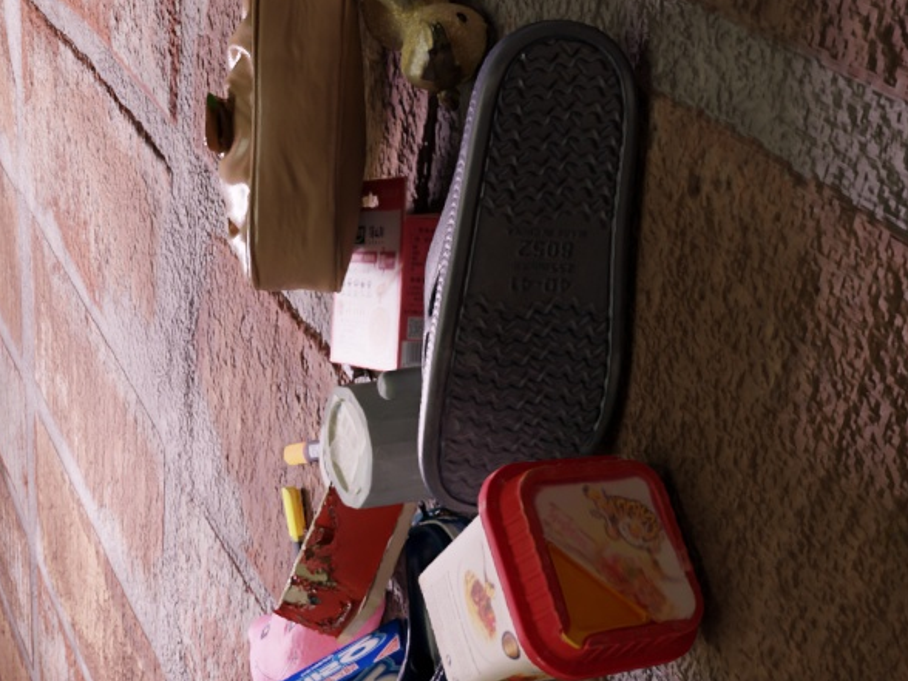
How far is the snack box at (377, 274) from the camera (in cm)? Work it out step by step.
Opposite edges: (397, 178), (372, 371)
True span across the line of sight ~ 13.3 cm
Apparent span = sqrt((397 - 372)**2 + (371 - 178)**2) = 195 px
Focal length ~ 1420 px
Distance from the camera = focal length * true span / apparent span = 1420 * 13.3 / 195 = 96.9 cm
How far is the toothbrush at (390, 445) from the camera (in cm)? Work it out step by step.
Opposite edges: (378, 375), (387, 505)
True span across the line of sight ~ 9.6 cm
Apparent span = sqrt((387 - 378)**2 + (505 - 375)**2) = 130 px
Distance from the camera = focal length * true span / apparent span = 1420 * 9.6 / 130 = 104.9 cm
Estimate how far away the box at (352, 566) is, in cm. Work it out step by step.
Opposite edges: (398, 503), (342, 643)
True span across the line of sight ~ 10.9 cm
Apparent span = sqrt((398 - 342)**2 + (643 - 503)**2) = 151 px
Distance from the camera = focal length * true span / apparent span = 1420 * 10.9 / 151 = 102.5 cm
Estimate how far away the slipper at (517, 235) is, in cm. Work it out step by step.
Opposite edges: (507, 35), (473, 512)
True span across the line of sight ~ 26.2 cm
Apparent span = sqrt((507 - 473)**2 + (512 - 35)**2) = 478 px
Distance from the camera = focal length * true span / apparent span = 1420 * 26.2 / 478 = 77.8 cm
